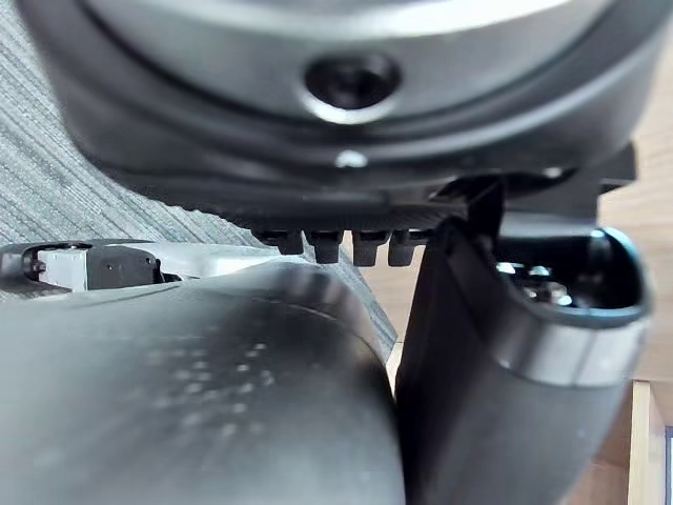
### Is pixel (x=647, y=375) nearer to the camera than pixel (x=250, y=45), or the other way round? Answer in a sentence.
Between pixel (x=250, y=45) and pixel (x=647, y=375), the one that comes first in depth is pixel (x=250, y=45).

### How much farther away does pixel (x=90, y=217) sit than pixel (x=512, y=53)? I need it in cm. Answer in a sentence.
Relative to the camera, pixel (x=90, y=217) is deeper than pixel (x=512, y=53) by 39.8 cm.

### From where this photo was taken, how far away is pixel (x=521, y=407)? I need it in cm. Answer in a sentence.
Seen from the camera, pixel (x=521, y=407) lies at a depth of 4.7 cm.

